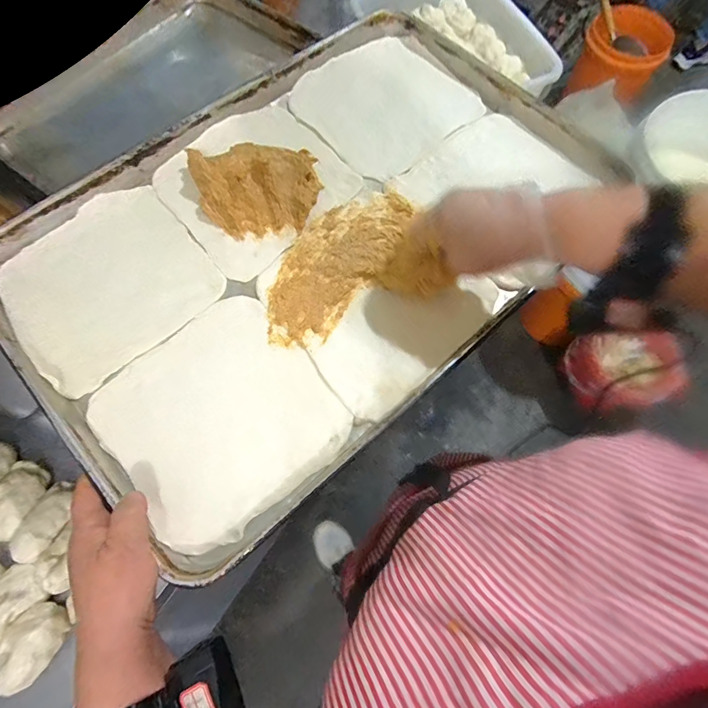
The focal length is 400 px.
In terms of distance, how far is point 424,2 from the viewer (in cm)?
85.1

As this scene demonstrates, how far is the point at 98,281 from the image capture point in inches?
16.43

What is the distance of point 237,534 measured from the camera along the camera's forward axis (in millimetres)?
325

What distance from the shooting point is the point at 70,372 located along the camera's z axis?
37.5cm

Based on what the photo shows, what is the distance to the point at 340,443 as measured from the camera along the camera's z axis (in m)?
0.354

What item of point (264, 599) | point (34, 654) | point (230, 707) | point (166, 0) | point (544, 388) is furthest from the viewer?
point (544, 388)

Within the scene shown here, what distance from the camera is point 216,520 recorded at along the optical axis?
0.329 m

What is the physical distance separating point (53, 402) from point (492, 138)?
53.7 centimetres

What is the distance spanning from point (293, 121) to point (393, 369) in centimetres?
33.6

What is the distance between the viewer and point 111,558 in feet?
0.889

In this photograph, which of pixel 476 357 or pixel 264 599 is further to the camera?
pixel 476 357

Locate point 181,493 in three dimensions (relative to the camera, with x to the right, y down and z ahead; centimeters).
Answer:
(-14.6, 12.0, 33.8)

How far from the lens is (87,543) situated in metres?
0.280

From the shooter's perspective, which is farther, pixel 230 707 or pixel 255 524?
pixel 255 524

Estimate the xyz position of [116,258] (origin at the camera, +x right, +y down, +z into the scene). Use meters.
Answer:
(-0.246, -0.098, 0.430)

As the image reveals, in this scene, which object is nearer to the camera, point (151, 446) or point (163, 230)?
point (151, 446)

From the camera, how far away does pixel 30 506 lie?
0.492 meters

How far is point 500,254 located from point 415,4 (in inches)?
31.93

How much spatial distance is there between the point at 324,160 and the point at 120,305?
27.0 centimetres

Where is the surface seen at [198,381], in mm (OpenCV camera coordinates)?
(-145, 28, 379)

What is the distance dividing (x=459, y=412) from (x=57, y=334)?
3.951ft

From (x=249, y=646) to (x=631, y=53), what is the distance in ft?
8.234

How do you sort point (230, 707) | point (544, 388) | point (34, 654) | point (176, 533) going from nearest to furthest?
point (230, 707) → point (176, 533) → point (34, 654) → point (544, 388)
